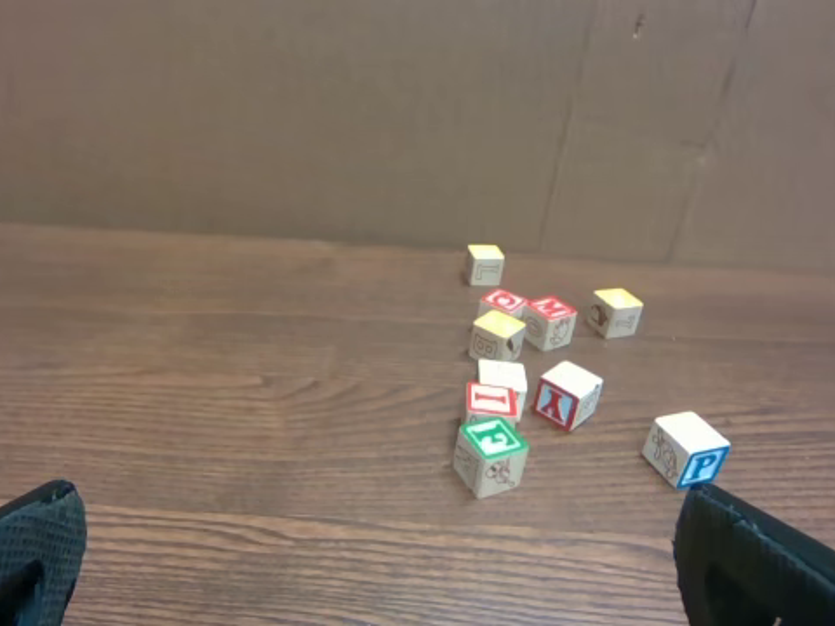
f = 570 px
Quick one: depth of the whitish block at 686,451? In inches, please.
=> ~12.6 inches
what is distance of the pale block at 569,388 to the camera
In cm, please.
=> ~36.2 centimetres
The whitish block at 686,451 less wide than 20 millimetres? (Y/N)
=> N
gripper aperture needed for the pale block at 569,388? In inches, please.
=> ~1.6 inches
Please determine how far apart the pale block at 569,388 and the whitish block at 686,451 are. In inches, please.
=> ~2.9 inches
